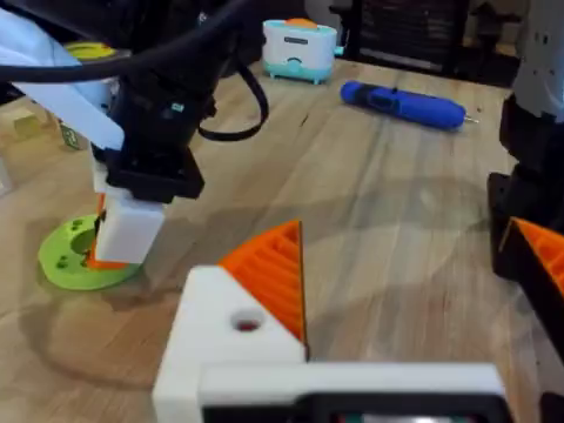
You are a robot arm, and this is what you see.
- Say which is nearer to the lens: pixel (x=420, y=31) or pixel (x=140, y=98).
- Pixel (x=140, y=98)
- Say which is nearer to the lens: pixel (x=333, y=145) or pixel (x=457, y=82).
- Pixel (x=333, y=145)
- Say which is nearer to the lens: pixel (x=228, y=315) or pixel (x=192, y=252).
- Pixel (x=228, y=315)
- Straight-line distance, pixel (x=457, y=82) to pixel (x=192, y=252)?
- 704 mm
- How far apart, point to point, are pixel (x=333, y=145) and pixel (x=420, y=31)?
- 1211 mm
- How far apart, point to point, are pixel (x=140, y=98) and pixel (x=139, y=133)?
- 25 mm
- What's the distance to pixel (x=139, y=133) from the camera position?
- 283 mm
